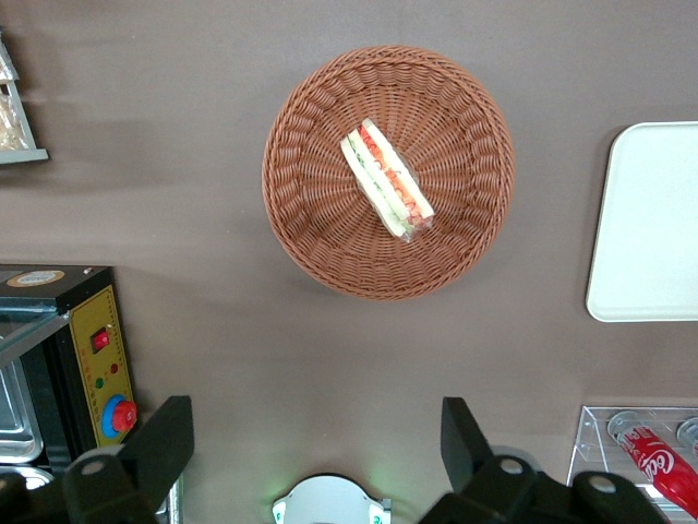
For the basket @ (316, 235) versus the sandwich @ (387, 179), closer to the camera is the sandwich.
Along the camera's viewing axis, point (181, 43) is 50.0 centimeters out.
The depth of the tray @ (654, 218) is 55.0 centimeters.
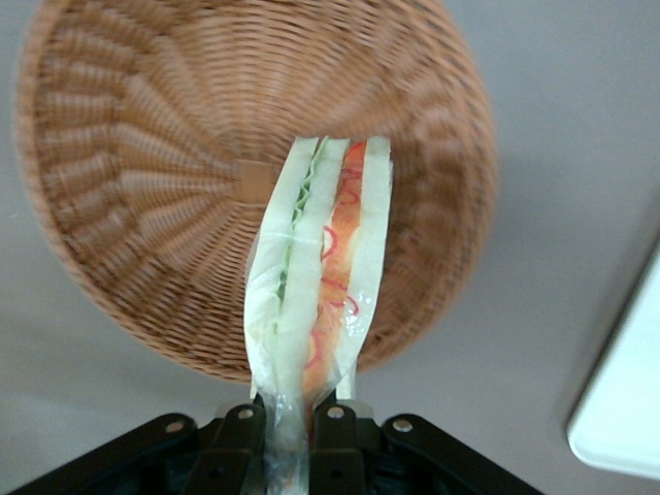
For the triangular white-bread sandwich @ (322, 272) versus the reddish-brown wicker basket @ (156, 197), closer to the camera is the triangular white-bread sandwich.
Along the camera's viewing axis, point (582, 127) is 25.5 centimeters out.
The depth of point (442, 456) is 9.6 centimeters.
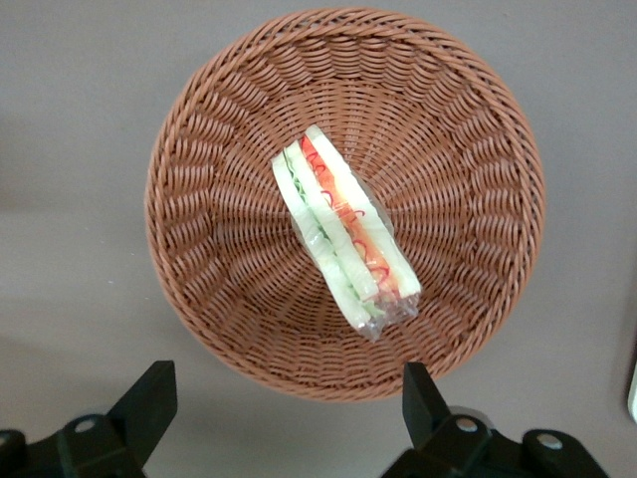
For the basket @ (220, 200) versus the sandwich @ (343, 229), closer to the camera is the sandwich.
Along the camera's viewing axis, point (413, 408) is 12.9 centimeters out.
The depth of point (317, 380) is 32.3 centimeters.
